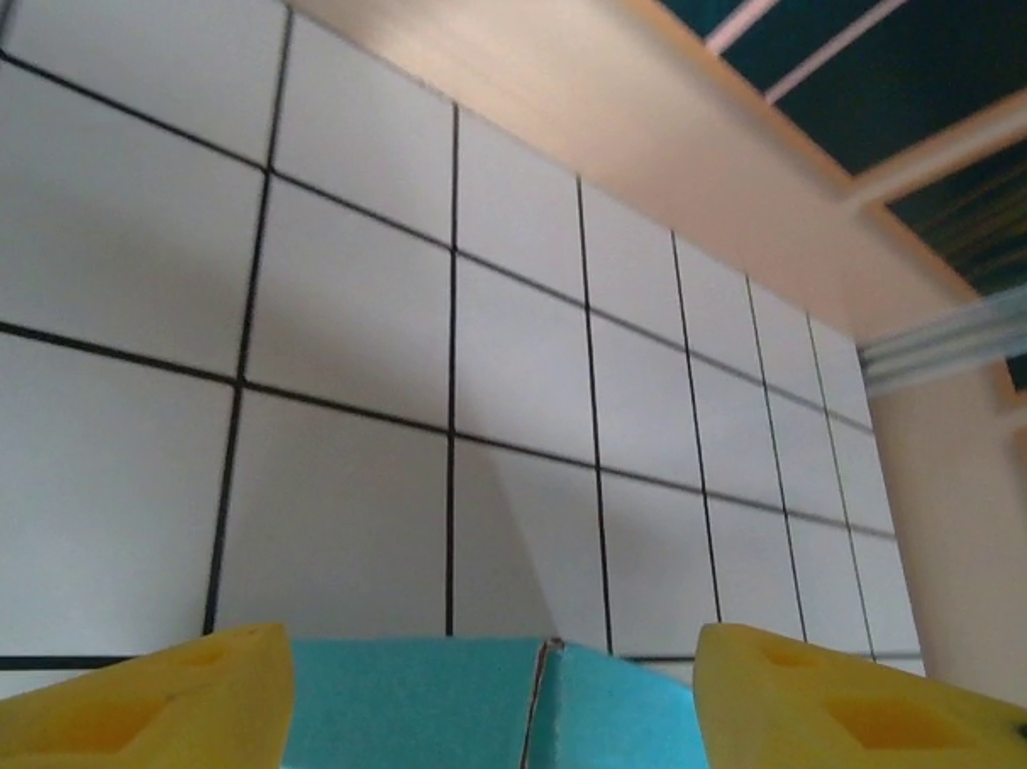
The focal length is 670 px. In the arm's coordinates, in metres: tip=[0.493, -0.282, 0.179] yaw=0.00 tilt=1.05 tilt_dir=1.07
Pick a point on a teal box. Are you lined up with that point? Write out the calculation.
Teal box: at (429, 724)
Where the gripper would land, going straight down: (150, 675)
Gap right in the image ≈ 0.022 m
Gap up in the image ≈ -0.010 m
Image right, in the arm's axes = (cos(yaw), sin(yaw)) = (cos(0.00), sin(0.00)) = (1.000, 0.000)
Image up, in the arm's axes = (-sin(yaw), cos(yaw)) = (0.000, 1.000)
Move = gap right × image right + gap up × image up = 0.022 × (1.000, 0.000) + (-0.010) × (0.000, 1.000) = (0.022, -0.010) m
Target = tip + move = (0.493, -0.282) + (0.022, -0.010) = (0.515, -0.292) m
Length of the move = √(0.022² + (-0.010)²) = 0.024 m
Lined up (within 0.02 m)? 0.024 ≥ 0.02, so no
